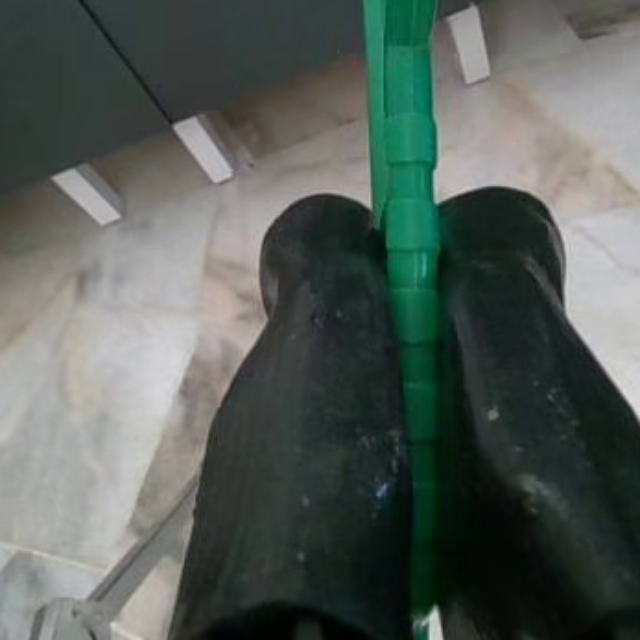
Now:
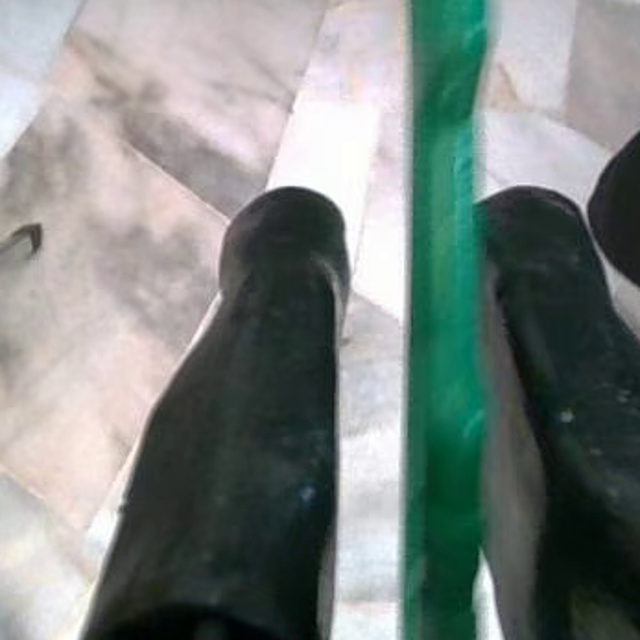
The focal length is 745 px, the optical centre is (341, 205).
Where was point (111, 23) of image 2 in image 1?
[239, 243]
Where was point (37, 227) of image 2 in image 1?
hidden
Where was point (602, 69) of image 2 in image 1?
out of view
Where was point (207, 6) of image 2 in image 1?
hidden
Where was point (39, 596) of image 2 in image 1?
out of view
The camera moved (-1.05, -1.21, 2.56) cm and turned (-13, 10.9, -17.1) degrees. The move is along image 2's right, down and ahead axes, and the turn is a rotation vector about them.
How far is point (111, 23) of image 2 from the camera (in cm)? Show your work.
In image 1: (239, 243)
Lens distortion: small
Corrected for the turn = (239, 243) rotated by (13, -10.9, 17.1) degrees = (106, 16)
Parallax in y = 16 − 23 = -7 px, too small to triangulate
Depth ≈ 93.8 cm
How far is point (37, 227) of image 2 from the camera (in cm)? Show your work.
In image 1: hidden, so can't triangulate
Depth ≈ 82.0 cm
